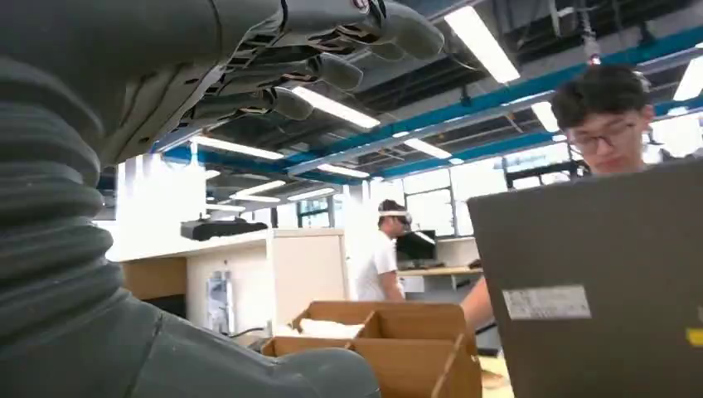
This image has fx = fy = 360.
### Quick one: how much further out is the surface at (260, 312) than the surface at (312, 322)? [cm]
around 47.7 centimeters

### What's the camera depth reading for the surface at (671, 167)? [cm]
around 23.9 centimeters

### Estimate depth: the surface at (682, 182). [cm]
around 23.7 centimeters

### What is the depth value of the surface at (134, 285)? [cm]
around 105.6 centimeters

